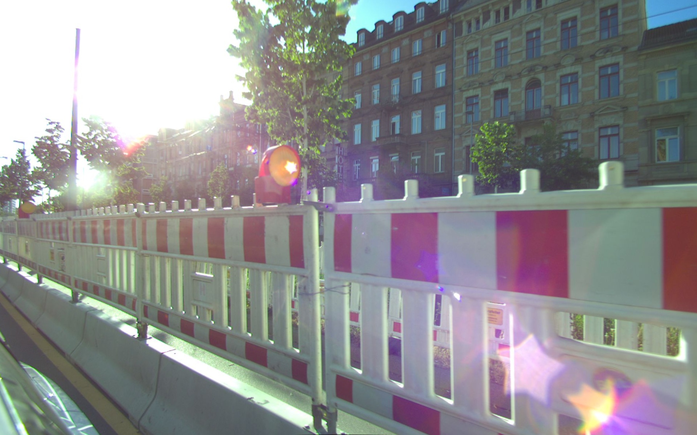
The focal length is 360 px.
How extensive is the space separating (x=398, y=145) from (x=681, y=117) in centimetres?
1880

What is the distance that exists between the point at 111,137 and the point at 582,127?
88.6ft

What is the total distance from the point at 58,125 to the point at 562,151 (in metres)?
28.1

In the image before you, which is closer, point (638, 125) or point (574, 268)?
point (574, 268)

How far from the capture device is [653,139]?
2185cm

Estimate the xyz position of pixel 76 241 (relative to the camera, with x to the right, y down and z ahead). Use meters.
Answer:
(-3.15, 0.29, 4.27)

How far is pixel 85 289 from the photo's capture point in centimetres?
802

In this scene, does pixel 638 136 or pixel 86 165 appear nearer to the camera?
pixel 86 165

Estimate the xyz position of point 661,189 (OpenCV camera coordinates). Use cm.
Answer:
(1897, -153, 2159)

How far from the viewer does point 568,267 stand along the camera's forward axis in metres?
11.1

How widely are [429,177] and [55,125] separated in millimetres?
26092

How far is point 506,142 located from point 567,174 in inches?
365

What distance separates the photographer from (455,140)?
3034 cm

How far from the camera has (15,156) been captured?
26.1 m

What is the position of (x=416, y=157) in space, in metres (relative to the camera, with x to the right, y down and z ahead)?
(6.65, -5.23, 32.88)

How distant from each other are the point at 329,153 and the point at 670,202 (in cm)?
2848

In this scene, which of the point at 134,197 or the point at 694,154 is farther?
the point at 134,197

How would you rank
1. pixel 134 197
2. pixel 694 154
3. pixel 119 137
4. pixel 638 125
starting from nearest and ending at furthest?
pixel 119 137
pixel 694 154
pixel 638 125
pixel 134 197

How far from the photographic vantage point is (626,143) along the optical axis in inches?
896

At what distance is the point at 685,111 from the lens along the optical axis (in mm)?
20800

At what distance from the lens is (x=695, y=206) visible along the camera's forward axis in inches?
823

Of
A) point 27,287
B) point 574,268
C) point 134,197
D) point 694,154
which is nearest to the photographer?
point 27,287

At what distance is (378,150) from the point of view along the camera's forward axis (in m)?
34.2
